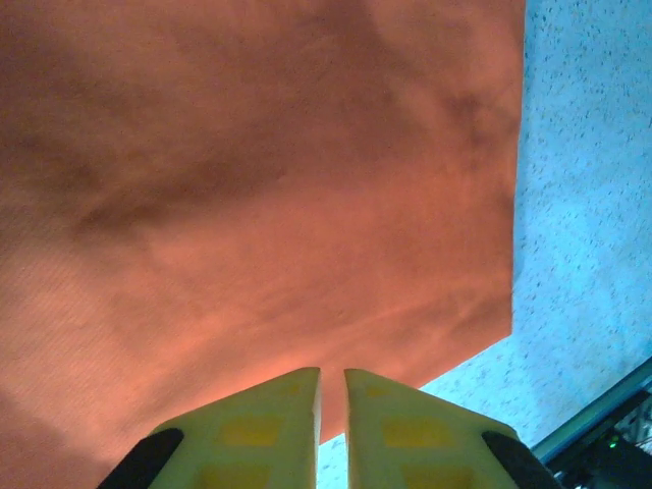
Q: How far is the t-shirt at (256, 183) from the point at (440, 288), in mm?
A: Roughly 116 mm.
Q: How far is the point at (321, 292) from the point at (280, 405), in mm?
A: Roughly 102 mm.
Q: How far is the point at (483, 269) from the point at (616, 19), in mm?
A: Roughly 202 mm.
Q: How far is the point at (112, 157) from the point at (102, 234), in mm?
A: Roughly 25 mm.
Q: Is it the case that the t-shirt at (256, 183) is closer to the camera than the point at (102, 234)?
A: Nope.
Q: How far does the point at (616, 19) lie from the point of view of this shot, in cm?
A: Roughly 26.6 cm from the viewpoint.
